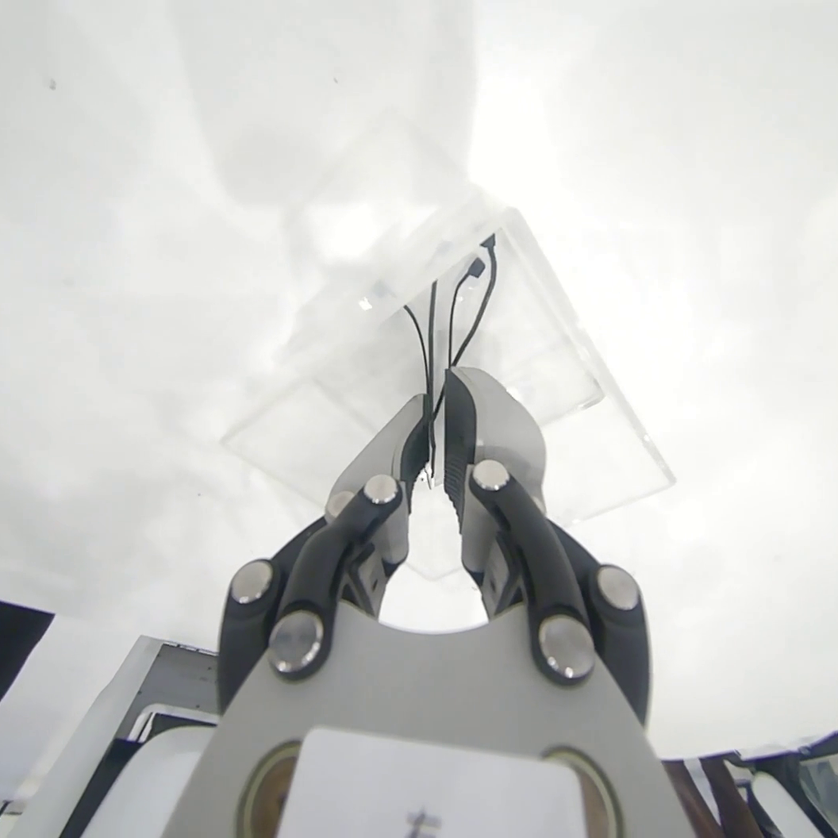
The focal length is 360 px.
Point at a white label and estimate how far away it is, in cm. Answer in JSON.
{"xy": [356, 784], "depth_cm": 4.3}
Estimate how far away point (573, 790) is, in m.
0.04
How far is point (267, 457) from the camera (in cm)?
15.6
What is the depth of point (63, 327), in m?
0.12
